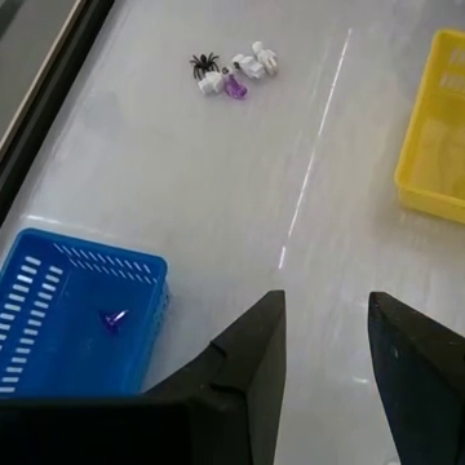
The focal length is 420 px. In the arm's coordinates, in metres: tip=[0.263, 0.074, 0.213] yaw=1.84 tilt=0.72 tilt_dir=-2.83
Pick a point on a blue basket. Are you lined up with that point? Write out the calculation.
Blue basket: at (18, 339)
Going straight down, the gripper lands at: (317, 368)
Error right in the picture ~ -0.218 m
Error up in the picture ~ 0.019 m
Picture right, in the arm's axes = (cos(yaw), sin(yaw)) = (cos(1.84), sin(1.84)) = (-0.266, 0.964)
Picture up, in the arm's axes = (-sin(yaw), cos(yaw)) = (-0.964, -0.266)
Move = error right * picture right + error up * picture up = -0.218 * (-0.266, 0.964) + 0.019 * (-0.964, -0.266) = (0.040, -0.215) m
Goal = tip + move = (0.263, 0.074) + (0.040, -0.215) = (0.303, -0.141) m
Distance to move = sqrt(0.040**2 + (-0.215)**2) = 0.219 m
Lined up (within 0.02 m)? 0.219 >= 0.02, so no
